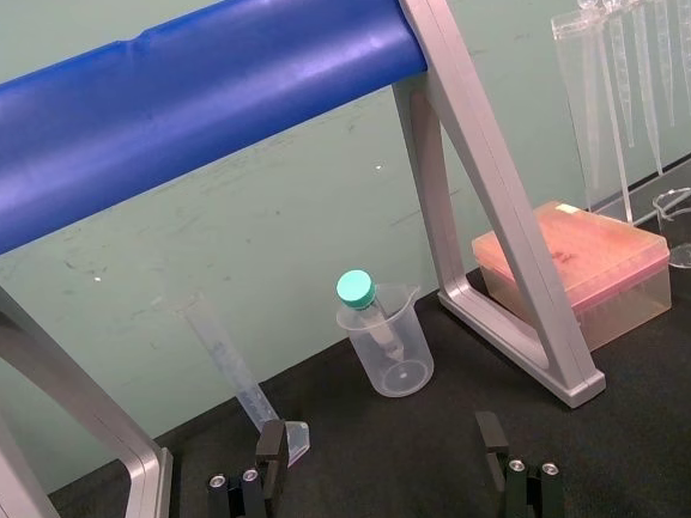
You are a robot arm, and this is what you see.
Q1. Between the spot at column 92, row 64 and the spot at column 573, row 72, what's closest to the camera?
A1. the spot at column 92, row 64

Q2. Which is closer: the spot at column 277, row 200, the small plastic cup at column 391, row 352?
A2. the small plastic cup at column 391, row 352

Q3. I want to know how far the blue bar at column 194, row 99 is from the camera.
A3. 9.6 inches

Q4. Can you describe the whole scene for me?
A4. A dark bench stands against a pale green wall, with a thick blue roll held up by a grey metal frame. On the bench are a clear graduated cylinder, a plastic beaker with a green-topped tube in it, and a pinkish box with a lid. Clear plastic droppers hang at the upper right, and two black gripper fingers show at the bottom.

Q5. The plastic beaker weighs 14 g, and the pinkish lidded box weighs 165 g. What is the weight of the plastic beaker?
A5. The plastic beaker weighs 14 g.

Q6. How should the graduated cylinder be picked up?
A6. Grip its tube gently and keep it upright.

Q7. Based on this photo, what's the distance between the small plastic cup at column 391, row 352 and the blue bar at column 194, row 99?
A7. 7.9 inches

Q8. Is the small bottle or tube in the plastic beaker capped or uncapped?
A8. It is capped.

